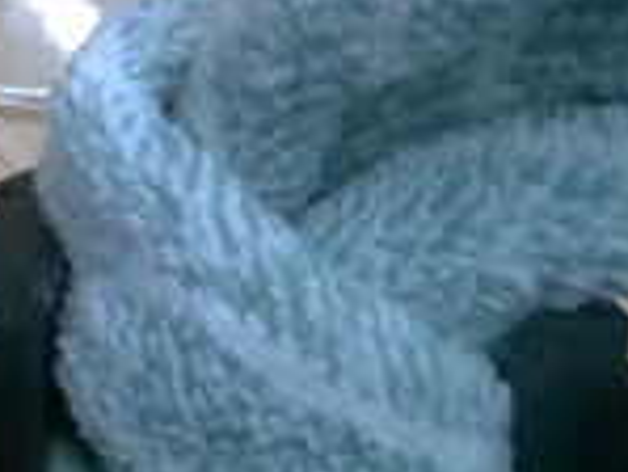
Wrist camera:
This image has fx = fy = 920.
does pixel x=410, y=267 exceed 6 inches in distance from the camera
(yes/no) No.
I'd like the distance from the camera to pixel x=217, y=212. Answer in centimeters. That's 7.1 centimeters.
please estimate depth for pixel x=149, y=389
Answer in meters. Looks like 0.073 meters.
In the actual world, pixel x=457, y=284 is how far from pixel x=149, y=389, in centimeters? They're about 2.5 centimeters apart.
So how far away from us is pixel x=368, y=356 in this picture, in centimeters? Depth: 7.2 centimeters.
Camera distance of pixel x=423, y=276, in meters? 0.073 meters from the camera.
